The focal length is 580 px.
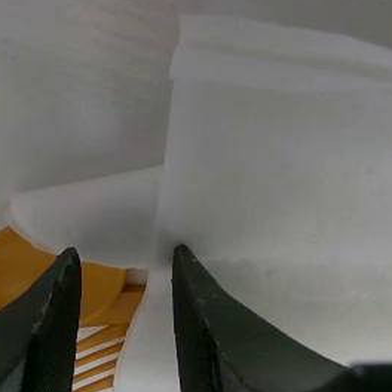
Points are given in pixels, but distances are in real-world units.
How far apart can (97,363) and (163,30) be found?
0.346ft

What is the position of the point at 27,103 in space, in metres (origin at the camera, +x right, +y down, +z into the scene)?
(-0.042, -0.023, 0.142)

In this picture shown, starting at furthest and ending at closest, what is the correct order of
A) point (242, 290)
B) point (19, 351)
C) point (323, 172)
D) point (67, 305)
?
point (242, 290), point (323, 172), point (67, 305), point (19, 351)

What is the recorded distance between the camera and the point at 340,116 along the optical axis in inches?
5.06

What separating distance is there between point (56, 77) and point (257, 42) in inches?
1.89

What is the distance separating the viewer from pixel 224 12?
4.60 inches

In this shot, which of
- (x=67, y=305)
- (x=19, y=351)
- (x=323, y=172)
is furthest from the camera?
(x=323, y=172)

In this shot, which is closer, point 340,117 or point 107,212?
point 340,117

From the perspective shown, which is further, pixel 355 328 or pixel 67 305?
pixel 355 328

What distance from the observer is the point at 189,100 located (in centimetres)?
13.3

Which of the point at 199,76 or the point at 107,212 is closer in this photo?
the point at 199,76

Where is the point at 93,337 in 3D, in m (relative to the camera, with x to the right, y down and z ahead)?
(-0.030, 0.042, 0.171)

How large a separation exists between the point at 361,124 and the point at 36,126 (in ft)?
0.258

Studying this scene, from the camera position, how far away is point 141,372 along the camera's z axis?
18.9 cm

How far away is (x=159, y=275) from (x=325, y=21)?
0.083m

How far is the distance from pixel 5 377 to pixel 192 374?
1.34 inches

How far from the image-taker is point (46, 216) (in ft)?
0.526

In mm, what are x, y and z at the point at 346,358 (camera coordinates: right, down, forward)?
(43, 47, 173)

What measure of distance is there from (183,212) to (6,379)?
89 mm

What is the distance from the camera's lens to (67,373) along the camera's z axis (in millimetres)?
109

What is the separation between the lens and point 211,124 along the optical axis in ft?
0.446

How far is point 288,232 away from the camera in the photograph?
14.9cm

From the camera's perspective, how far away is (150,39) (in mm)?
124
